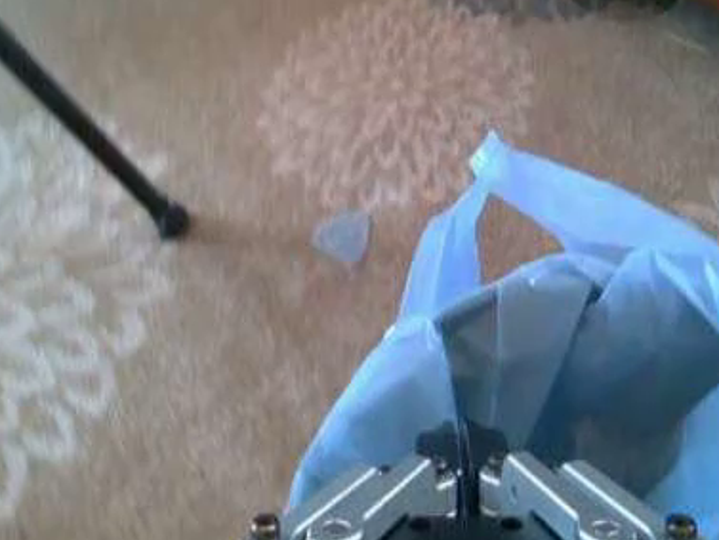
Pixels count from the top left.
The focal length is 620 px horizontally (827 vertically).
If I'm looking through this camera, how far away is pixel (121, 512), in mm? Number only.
495

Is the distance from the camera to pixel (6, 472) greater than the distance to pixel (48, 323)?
no

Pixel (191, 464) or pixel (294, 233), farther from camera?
pixel (294, 233)

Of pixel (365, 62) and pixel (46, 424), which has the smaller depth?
pixel (46, 424)

